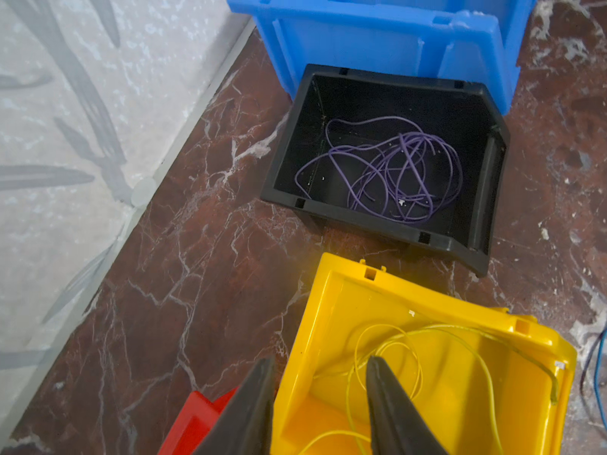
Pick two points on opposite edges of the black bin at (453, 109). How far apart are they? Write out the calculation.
Real size ≈ 18.1 cm
Opposite edges: (288, 119), (498, 186)
Size in the image = √((498 − 288)² + (186 − 119)²) = 220 px
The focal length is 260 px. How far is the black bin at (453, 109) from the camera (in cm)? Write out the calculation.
Depth = focal length × real size / size in the image = 260 × 18.1 / 220 = 21.4 cm
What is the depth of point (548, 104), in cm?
25.2
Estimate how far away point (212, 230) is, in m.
0.29
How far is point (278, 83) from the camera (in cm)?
32.3
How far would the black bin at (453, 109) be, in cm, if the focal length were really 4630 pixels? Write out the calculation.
Depth = focal length × real size / size in the image = 4630 × 18.1 / 220 = 380.9 cm
